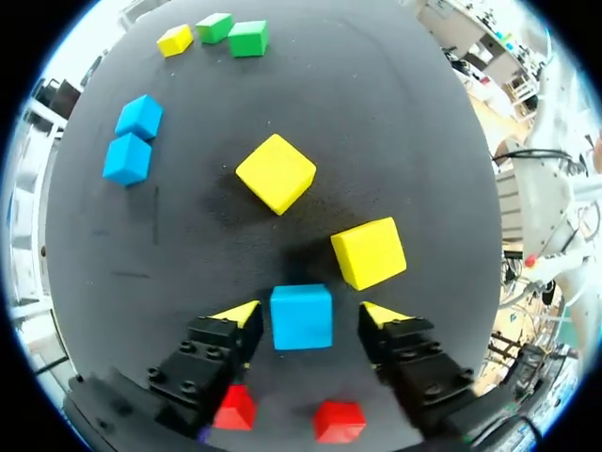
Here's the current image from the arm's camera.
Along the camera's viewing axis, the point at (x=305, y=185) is 10.6 centimetres out.
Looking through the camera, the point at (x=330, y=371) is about 11.9 centimetres away.
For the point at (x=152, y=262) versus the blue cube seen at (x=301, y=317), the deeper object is the point at (x=152, y=262).
